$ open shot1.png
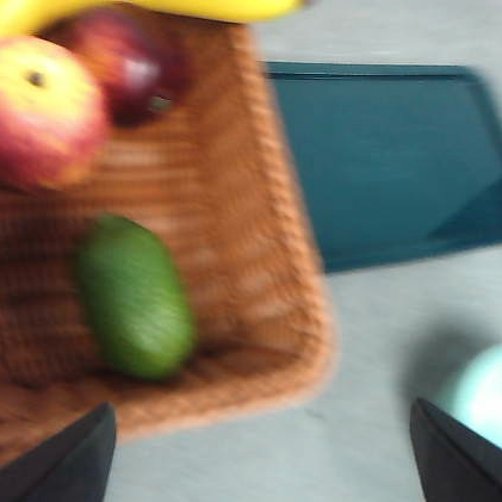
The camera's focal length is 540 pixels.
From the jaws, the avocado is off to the left as seen in the photo.
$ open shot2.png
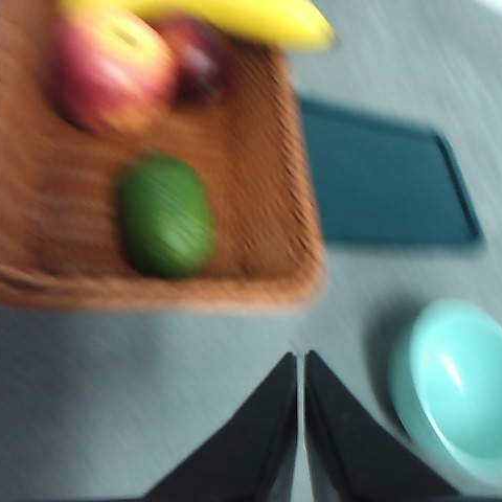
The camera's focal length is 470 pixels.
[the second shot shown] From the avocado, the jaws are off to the right as seen in the photo.
